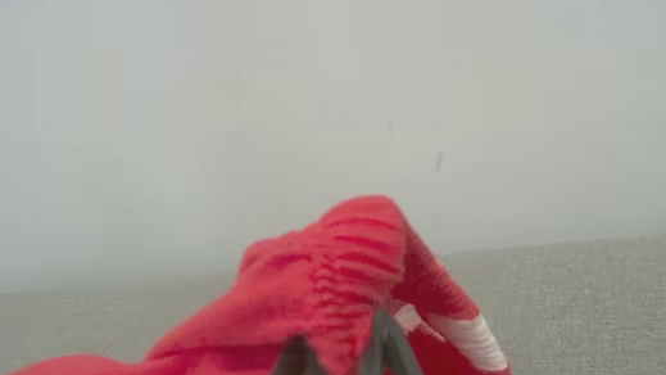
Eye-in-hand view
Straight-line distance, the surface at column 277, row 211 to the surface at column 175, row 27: 17.1 cm.
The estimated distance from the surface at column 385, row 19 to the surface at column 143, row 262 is 34.9 cm.
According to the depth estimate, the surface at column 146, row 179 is 58.3 cm from the camera.
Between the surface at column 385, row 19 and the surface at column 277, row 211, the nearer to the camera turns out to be the surface at column 385, row 19.
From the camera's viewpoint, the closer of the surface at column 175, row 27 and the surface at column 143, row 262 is the surface at column 175, row 27.
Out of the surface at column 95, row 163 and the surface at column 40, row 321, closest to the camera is the surface at column 40, row 321.
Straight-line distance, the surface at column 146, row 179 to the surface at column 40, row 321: 19.7 cm.
